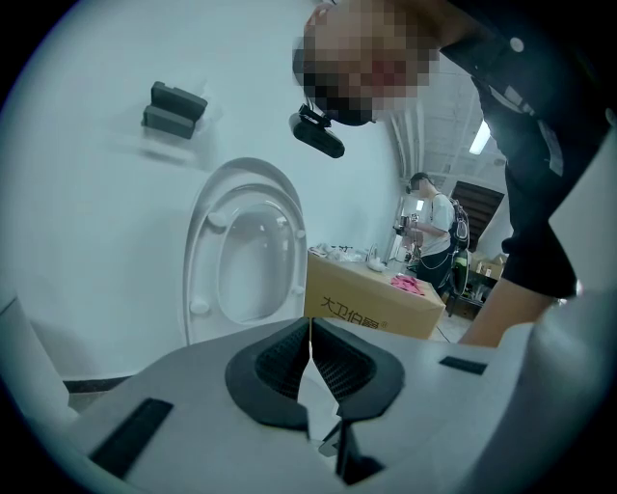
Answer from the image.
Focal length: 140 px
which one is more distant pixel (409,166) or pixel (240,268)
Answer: Pixel (409,166)
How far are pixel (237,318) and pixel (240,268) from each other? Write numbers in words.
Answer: Fourteen centimetres
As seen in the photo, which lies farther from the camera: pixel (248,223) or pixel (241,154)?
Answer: Pixel (241,154)
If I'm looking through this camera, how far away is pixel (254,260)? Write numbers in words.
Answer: Forty-two centimetres
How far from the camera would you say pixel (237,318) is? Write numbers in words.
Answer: Thirty-five centimetres
